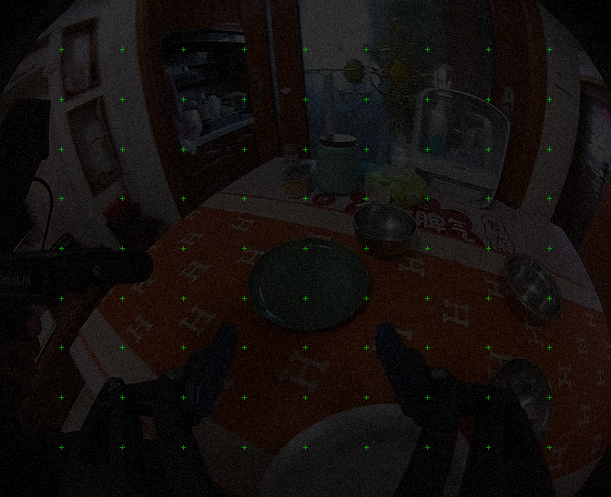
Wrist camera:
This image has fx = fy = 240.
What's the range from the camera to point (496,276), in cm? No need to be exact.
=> 33
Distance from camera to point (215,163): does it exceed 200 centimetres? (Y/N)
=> N
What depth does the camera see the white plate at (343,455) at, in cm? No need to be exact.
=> 17
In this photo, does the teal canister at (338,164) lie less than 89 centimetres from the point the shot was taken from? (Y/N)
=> Y
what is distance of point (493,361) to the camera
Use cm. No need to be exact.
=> 23
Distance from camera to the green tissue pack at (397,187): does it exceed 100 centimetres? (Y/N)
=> N
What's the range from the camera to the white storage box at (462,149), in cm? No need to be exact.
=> 45
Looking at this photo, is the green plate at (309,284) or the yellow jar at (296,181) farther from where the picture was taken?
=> yellow jar
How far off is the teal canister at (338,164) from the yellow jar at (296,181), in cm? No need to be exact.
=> 11
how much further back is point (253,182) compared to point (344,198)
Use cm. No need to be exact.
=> 11
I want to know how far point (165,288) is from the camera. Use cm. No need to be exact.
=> 36
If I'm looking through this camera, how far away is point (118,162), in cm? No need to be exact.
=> 105
